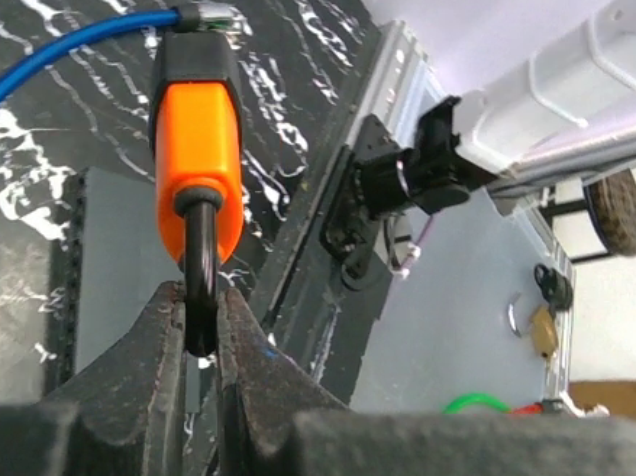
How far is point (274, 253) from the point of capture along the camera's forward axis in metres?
0.569

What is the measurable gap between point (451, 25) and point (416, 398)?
0.479m

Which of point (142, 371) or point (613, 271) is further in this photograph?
point (613, 271)

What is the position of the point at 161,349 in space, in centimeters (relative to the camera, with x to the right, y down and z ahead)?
(-2.5, 1.8, 9.8)

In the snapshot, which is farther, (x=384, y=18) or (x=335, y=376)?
(x=384, y=18)

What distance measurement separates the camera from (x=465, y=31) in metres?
0.851

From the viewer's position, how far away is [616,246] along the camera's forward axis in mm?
1901

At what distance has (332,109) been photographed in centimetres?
69.5

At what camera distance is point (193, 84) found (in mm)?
139

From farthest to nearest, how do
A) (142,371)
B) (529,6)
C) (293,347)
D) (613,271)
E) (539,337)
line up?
1. (613,271)
2. (539,337)
3. (529,6)
4. (293,347)
5. (142,371)

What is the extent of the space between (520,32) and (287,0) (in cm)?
33.2

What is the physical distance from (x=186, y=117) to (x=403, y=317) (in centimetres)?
60.3

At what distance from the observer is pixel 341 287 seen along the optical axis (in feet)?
2.080

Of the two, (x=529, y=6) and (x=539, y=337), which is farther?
(x=539, y=337)

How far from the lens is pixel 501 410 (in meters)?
0.838

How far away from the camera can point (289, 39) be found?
65.6cm

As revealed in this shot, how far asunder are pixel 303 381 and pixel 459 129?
52.7cm

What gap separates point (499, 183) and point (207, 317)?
0.915 m

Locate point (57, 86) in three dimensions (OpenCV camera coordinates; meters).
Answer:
(-0.185, -0.108, 0.419)

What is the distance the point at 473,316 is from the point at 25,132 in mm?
619

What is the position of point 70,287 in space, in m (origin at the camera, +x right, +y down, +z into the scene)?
(-0.163, 0.033, 0.393)

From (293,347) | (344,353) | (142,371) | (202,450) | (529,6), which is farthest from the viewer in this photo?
(529,6)

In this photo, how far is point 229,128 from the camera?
0.136m
